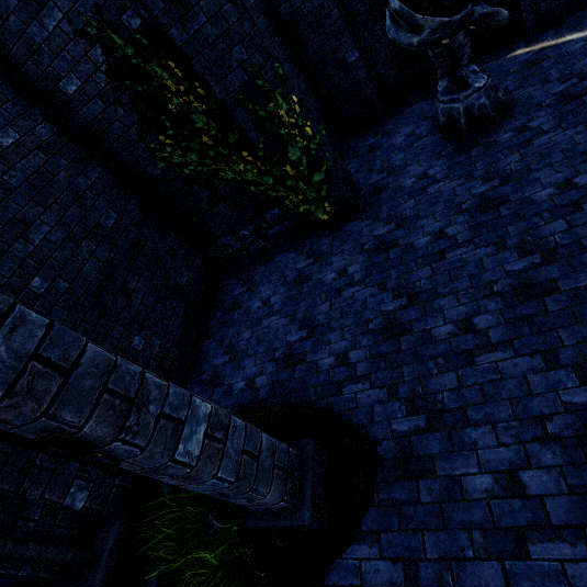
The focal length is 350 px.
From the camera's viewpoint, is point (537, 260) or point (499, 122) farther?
point (499, 122)

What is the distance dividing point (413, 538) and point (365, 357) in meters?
1.81

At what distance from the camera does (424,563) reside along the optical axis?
2.75 m

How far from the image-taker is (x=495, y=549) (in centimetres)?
253

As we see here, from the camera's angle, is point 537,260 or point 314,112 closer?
point 537,260

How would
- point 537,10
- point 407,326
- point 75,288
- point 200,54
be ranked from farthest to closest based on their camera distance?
1. point 537,10
2. point 75,288
3. point 200,54
4. point 407,326

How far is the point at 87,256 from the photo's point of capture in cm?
531

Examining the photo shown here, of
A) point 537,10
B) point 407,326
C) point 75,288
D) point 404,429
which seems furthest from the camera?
point 537,10

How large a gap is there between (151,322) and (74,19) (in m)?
4.21

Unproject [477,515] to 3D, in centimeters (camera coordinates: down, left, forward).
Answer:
(173, -145, 270)

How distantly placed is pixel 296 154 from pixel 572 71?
4.34 metres

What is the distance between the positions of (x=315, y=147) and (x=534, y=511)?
15.9ft

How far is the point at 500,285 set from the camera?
144 inches

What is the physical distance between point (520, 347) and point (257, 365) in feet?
11.2

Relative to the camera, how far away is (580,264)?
3283 mm

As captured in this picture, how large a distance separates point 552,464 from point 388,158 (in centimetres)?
552

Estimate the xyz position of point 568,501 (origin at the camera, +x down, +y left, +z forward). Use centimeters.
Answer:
(148, -197, 242)

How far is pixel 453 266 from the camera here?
165 inches

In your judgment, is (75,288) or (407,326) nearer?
(407,326)

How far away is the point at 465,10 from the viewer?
445cm

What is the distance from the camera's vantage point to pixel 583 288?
3154 mm

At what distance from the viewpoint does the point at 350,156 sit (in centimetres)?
747

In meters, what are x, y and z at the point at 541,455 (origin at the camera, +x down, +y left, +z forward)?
(1.27, -1.95, 2.66)
